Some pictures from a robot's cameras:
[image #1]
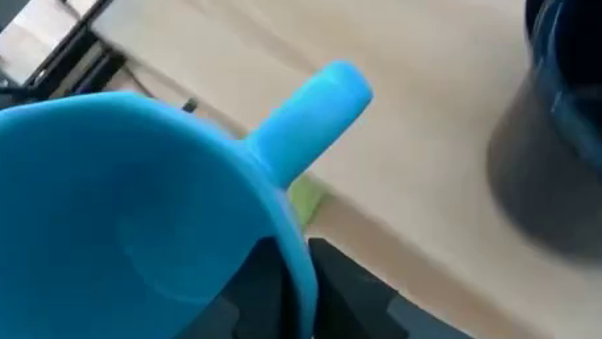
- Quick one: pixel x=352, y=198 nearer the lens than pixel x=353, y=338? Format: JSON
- {"result": false}
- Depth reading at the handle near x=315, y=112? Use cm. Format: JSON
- {"result_cm": 11}
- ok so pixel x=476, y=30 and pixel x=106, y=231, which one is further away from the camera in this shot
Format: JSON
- {"result": "pixel x=476, y=30"}
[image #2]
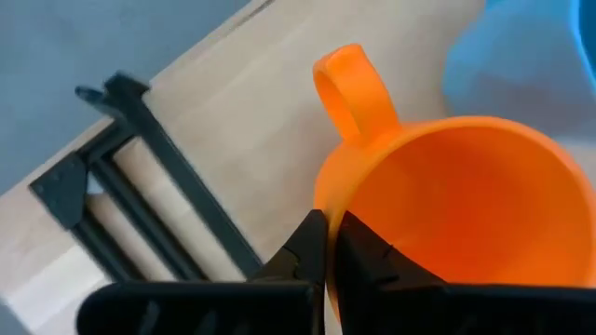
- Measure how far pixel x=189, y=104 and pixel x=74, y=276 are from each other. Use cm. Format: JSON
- {"result_cm": 27}
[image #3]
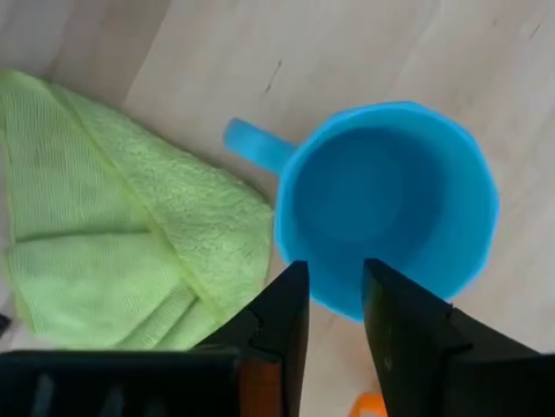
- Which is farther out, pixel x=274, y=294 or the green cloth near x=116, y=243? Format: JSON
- {"result": "green cloth near x=116, y=243"}
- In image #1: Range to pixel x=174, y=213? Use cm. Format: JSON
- {"result_cm": 13}
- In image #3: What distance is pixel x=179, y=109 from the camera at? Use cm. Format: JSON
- {"result_cm": 23}
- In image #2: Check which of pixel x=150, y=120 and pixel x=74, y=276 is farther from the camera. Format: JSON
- {"result": "pixel x=74, y=276"}
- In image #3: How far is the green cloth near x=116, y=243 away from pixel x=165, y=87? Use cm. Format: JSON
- {"result_cm": 10}
